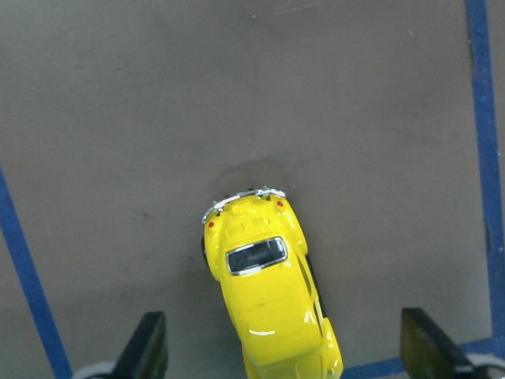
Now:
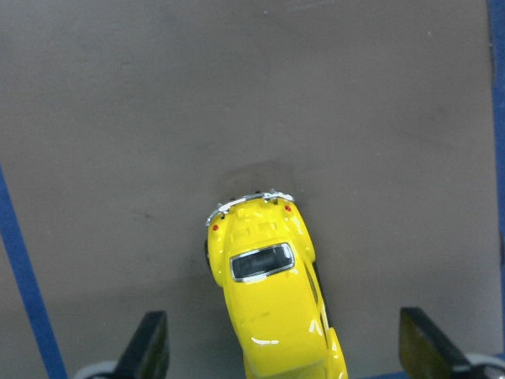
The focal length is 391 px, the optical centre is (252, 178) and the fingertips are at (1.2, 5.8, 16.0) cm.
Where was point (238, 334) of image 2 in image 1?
[236, 327]
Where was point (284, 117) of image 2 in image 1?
[274, 116]
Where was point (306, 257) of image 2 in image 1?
[298, 250]
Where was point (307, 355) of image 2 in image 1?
[302, 343]
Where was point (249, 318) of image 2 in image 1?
[246, 310]
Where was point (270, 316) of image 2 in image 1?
[266, 307]
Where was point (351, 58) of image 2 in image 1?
[337, 58]
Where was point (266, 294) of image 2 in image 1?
[261, 286]
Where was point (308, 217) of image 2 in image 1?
[300, 212]
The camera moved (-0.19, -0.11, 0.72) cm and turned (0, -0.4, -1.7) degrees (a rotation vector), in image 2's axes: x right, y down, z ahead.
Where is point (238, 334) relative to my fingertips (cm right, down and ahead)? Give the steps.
In image 1: (236, 327)
Lens distortion: small
Without the rotation = (236, 327) rotated by (0, 0.4, 1.7) degrees = (234, 326)
Parallax in y = 326 − 334 = -8 px, too small to triangulate
Estimated depth ≈ 15.7 cm
Right of the camera = (x − centre x) × depth ÷ focal length = (238 − 252) × 15.7 ÷ 391 = -0.6 cm
Down from the camera = (y − centre y) × depth ÷ focal length = (334 − 178) × 15.7 ÷ 391 = 6.3 cm
From the fingertips = (right, down, depth) − fingertips = (-0.6, 6.3, 15.7) − (1.2, 5.8, 16.0) = (-1.8, 0.5, -0.3) cm
Is that point where the fingertips would close? yes
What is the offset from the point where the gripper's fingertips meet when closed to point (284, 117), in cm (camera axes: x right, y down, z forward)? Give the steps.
In image 1: (274, 116)
Lens distortion: small
Without the rotation = (274, 116) rotated by (0, 0.4, 1.7) degrees = (279, 117)
Parallax in x = 279 − 284 = -5 px, too small to triangulate
Estimated depth ≈ 17.8 cm
Right of the camera = (x − centre x) × depth ÷ focal length = (284 − 252) × 17.8 ÷ 391 = 1.5 cm
Down from the camera = (y − centre y) × depth ÷ focal length = (117 − 178) × 17.8 ÷ 391 = -2.8 cm
From the fingertips = (right, down, depth) − fingertips = (1.5, -2.8, 17.8) − (1.2, 5.8, 16.0) = (0.3, -8.6, 1.8) cm
Is that point where the fingertips would close? no
